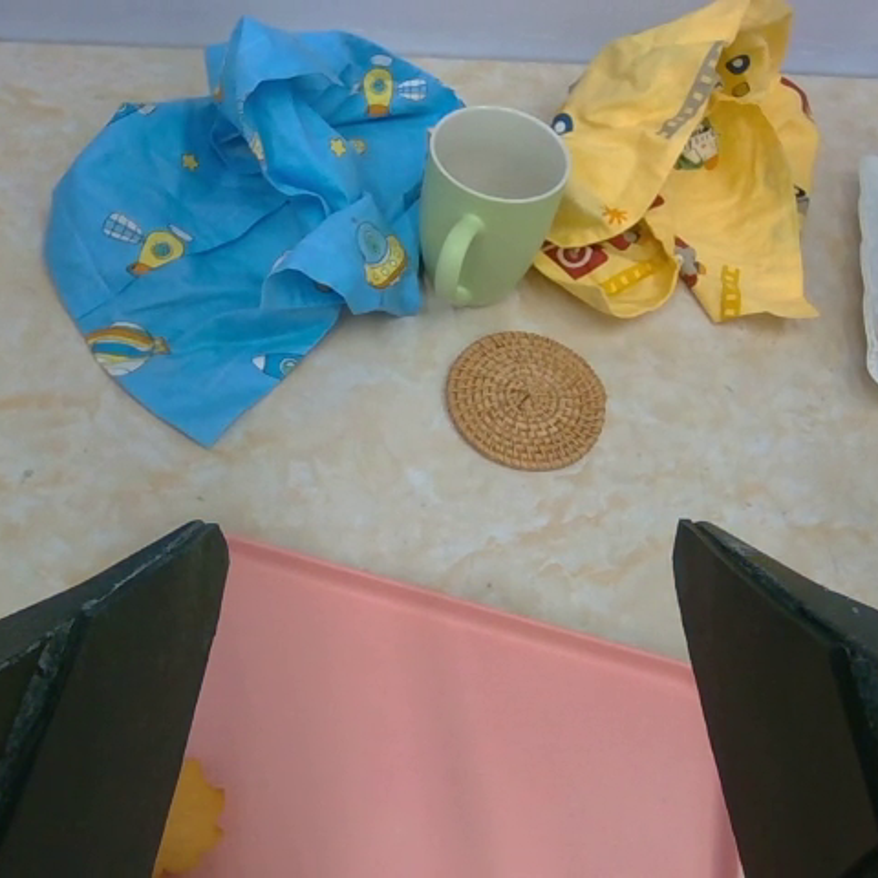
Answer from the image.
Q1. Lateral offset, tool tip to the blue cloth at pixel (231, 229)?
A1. left: 13.6 cm

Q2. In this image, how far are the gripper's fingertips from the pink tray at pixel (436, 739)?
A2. approximately 25.2 cm

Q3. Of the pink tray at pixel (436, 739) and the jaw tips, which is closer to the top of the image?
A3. the jaw tips

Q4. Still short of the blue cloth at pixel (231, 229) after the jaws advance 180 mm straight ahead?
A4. yes

